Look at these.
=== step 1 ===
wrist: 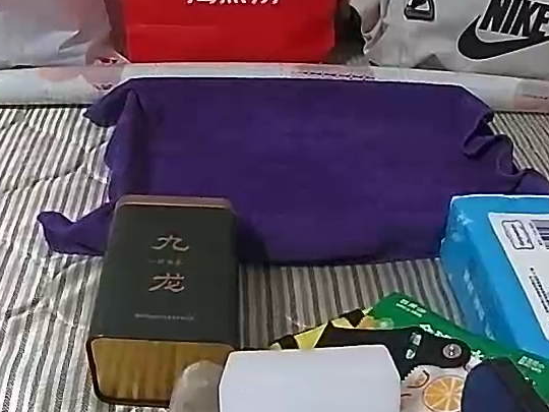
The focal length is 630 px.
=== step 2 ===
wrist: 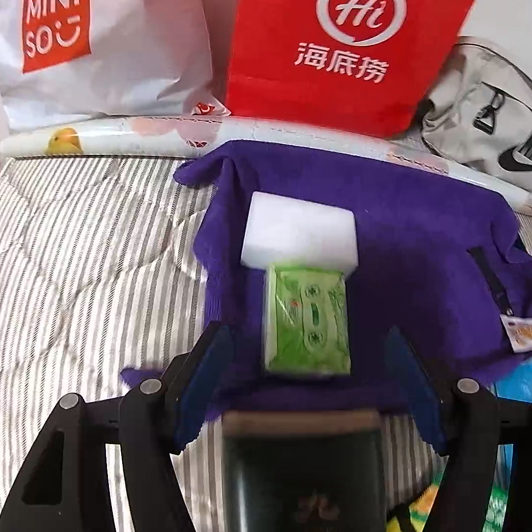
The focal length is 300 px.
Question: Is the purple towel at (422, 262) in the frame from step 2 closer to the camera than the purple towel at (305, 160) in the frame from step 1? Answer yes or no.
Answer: yes

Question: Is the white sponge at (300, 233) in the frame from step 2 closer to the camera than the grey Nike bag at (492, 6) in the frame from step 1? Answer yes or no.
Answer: yes

